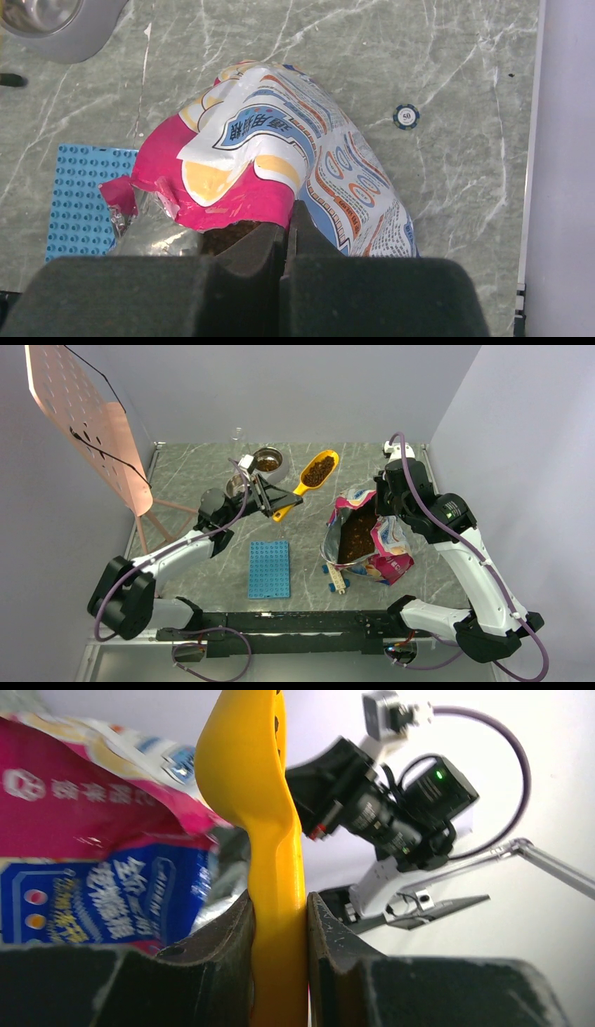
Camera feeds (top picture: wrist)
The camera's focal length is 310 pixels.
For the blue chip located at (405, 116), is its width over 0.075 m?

no

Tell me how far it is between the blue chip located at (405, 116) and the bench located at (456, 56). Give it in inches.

approximately 4.9 in

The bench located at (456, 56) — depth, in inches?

approximately 18.4 in

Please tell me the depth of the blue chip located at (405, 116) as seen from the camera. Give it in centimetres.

approximately 46.3 cm

